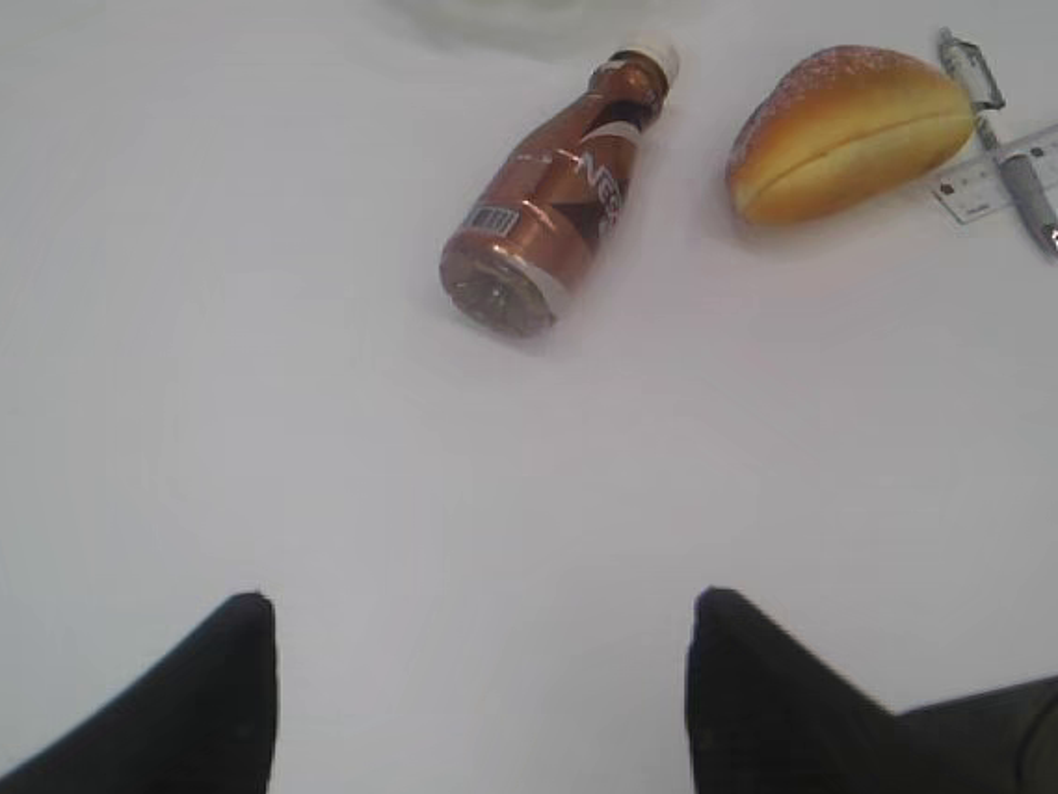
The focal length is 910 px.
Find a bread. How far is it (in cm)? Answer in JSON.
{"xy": [861, 119], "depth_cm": 38.8}
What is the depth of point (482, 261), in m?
0.374
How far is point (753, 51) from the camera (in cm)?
48.8
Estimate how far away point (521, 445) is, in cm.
39.1
